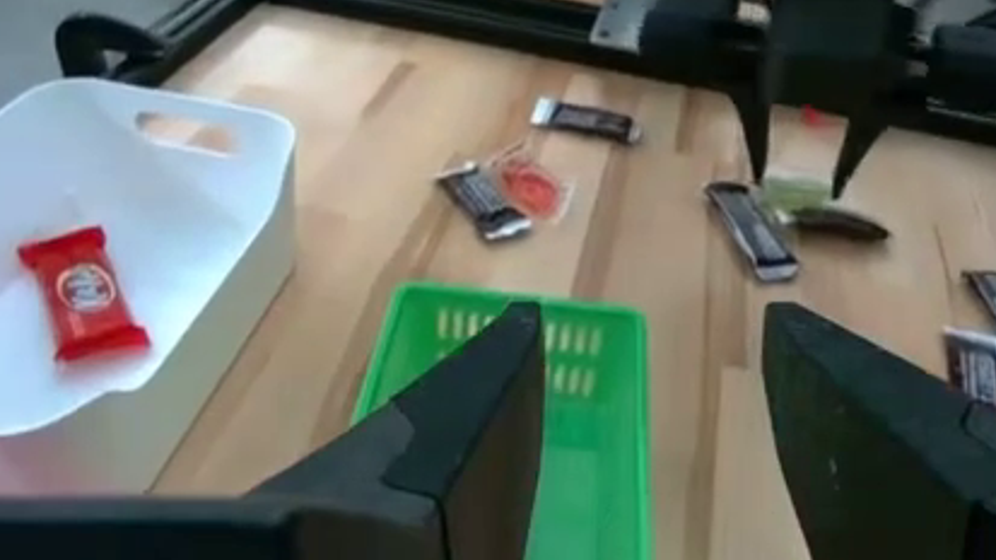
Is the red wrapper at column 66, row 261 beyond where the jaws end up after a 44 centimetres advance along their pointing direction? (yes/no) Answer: no
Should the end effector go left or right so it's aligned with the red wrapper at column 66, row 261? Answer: Easy: left.
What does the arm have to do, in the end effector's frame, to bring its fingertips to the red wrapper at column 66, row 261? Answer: Go 27.2 centimetres left, 10.7 centimetres down and 25.6 centimetres forward.
